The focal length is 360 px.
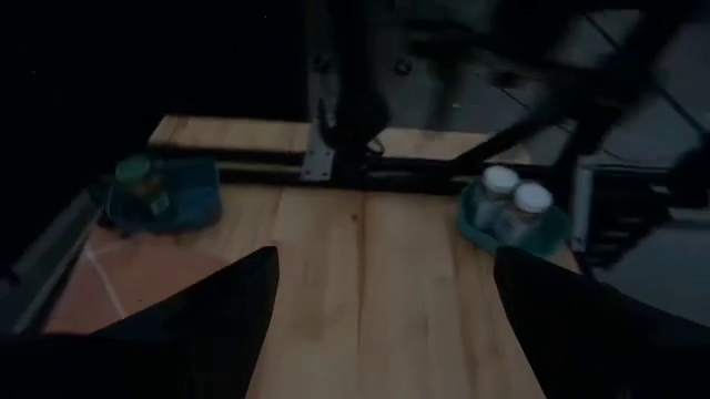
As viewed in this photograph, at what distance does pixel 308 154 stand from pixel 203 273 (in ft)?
0.97

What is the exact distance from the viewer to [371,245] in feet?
1.84

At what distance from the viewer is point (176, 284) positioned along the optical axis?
46.2cm

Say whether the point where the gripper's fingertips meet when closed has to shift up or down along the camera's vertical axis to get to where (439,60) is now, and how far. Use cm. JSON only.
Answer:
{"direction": "up", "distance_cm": 13.9}

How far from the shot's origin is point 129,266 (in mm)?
491

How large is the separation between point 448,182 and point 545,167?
0.16 metres

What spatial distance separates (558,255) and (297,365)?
0.42 meters

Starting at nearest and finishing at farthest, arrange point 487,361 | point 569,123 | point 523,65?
1. point 523,65
2. point 487,361
3. point 569,123

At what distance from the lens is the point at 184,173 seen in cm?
59.9

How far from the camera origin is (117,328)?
0.06 metres

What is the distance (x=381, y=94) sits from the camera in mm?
515

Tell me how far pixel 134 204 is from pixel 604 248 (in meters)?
0.81

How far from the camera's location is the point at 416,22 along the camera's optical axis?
29.3cm

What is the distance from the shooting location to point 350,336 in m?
0.46

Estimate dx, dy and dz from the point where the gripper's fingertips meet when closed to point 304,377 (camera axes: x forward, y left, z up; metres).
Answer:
(0.316, 0.073, -0.188)

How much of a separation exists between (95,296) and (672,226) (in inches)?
37.63

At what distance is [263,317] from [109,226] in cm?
54.8

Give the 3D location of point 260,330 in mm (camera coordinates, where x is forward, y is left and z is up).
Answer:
(91, 25, -33)

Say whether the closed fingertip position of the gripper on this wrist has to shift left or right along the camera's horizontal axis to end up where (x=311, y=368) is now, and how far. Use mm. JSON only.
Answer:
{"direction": "left", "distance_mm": 66}

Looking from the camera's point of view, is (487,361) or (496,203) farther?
(496,203)

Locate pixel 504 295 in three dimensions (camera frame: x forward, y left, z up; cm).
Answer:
(10.4, -4.2, -2.7)

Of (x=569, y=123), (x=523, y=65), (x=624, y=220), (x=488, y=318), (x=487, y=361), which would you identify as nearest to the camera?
(x=523, y=65)

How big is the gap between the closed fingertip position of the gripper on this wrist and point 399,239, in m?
0.47

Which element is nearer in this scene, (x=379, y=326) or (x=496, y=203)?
(x=379, y=326)

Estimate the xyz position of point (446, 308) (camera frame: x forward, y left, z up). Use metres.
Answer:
(0.493, -0.122, -0.145)

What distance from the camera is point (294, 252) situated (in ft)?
1.79
